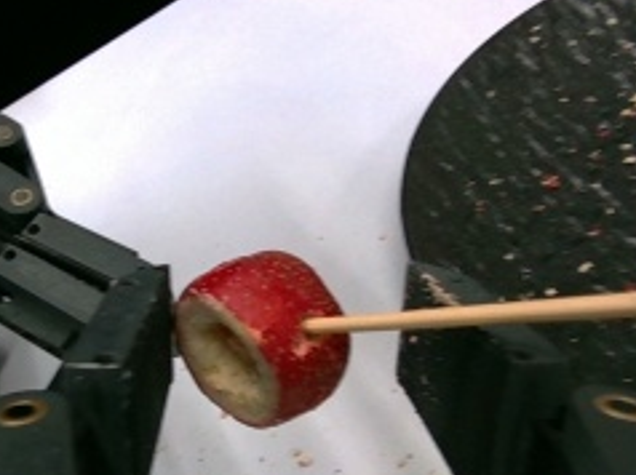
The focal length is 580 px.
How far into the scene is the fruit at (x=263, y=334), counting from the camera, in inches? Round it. 3 in
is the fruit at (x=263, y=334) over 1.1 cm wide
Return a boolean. true
